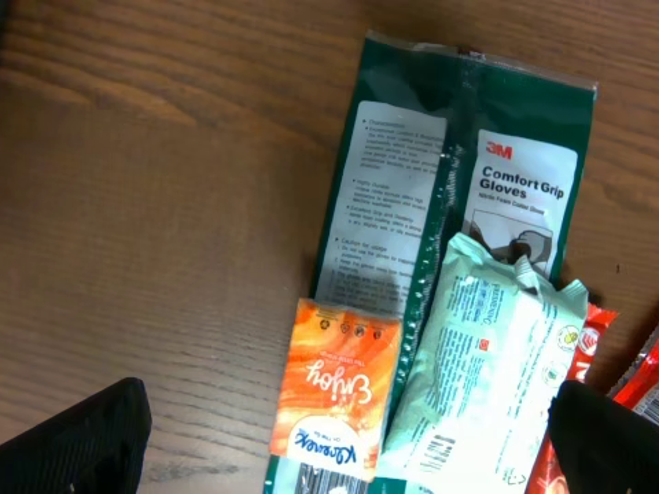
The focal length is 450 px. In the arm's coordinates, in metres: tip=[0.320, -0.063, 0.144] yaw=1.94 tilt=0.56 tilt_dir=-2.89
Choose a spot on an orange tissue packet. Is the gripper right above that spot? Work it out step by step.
Orange tissue packet: pixel (338, 376)
Where the gripper would land: (326, 344)
Offset right in the image ≈ 0.006 m
Offset up in the image ≈ -0.014 m
Image right, in the arm's axes = (cos(yaw), sin(yaw)) = (cos(1.94), sin(1.94)) = (-0.361, 0.933)
Image up, in the arm's axes = (-sin(yaw), cos(yaw)) = (-0.933, -0.361)
Move = offset right · image right + offset up · image up = 0.006 · (-0.361, 0.933) + (-0.014) · (-0.933, -0.361) = (0.011, 0.011) m
Goal = tip + move = (0.320, -0.063) + (0.011, 0.011) = (0.331, -0.052) m
Length of the move = √(0.011² + 0.011²) = 0.016 m
Lined up (within 0.02 m)? 0.016 < 0.02, so yes
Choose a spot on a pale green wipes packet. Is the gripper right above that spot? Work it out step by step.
Pale green wipes packet: pixel (503, 327)
Where the gripper would land: (326, 344)
Offset right in the image ≈ 0.084 m
Offset up in the image ≈ 0.008 m
Image right, in the arm's axes = (cos(yaw), sin(yaw)) = (cos(1.94), sin(1.94)) = (-0.361, 0.933)
Image up, in the arm's axes = (-sin(yaw), cos(yaw)) = (-0.933, -0.361)
Move = offset right · image right + offset up · image up = 0.084 · (-0.361, 0.933) + 0.008 · (-0.933, -0.361) = (-0.038, 0.075) m
Goal = tip + move = (0.320, -0.063) + (-0.038, 0.075) = (0.282, 0.012) m
Length of the move = √((-0.038)² + 0.075²) = 0.084 m
Lined up (within 0.02 m)? 0.084 ≥ 0.02, so no
